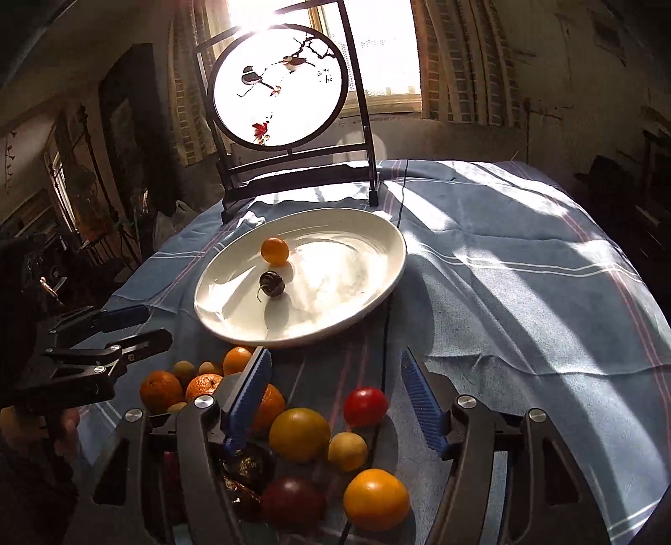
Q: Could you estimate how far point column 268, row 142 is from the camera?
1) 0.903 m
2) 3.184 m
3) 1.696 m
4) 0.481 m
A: 4) 0.481 m
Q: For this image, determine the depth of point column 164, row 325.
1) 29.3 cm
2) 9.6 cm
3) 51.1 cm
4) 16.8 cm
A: 1) 29.3 cm
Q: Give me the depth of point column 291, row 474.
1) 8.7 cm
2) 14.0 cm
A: 2) 14.0 cm
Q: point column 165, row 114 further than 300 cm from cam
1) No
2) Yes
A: 1) No
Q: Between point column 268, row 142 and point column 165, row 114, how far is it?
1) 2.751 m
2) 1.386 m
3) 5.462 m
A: 2) 1.386 m
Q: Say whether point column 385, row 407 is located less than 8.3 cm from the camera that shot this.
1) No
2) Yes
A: 1) No
